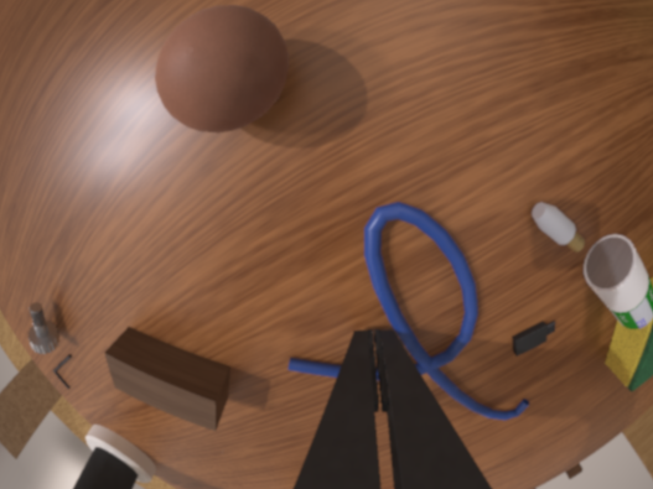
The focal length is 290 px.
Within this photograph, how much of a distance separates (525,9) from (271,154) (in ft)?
0.432

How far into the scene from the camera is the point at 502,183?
0.102 metres

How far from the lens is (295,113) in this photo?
0.325 feet

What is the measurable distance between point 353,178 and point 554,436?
303mm

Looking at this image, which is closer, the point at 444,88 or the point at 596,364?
the point at 444,88

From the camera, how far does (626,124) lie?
82mm

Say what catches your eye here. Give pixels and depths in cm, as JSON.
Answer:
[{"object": "sponge", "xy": [651, 341], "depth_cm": 8.3}, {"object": "block", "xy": [169, 378], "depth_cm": 11.9}, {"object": "ball", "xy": [222, 68], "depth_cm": 5.9}, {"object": "bolt", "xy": [42, 332], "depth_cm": 13.1}, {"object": "plug", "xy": [532, 337], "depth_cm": 12.0}, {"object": "battery", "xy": [621, 281], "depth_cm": 8.0}]

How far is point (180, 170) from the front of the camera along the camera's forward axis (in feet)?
0.355

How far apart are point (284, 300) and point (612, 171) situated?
0.601 ft

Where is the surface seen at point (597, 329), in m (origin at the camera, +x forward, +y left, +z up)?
(0.124, -0.183, -0.055)

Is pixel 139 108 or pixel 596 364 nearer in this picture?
pixel 139 108

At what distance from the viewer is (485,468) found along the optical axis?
181 millimetres

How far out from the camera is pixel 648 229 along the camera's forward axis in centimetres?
9.8

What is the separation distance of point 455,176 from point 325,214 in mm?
54

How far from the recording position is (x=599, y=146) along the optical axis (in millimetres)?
89

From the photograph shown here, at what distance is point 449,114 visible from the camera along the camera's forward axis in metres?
0.095

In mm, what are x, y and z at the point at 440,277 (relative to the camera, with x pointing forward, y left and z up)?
(117, -50, -14)
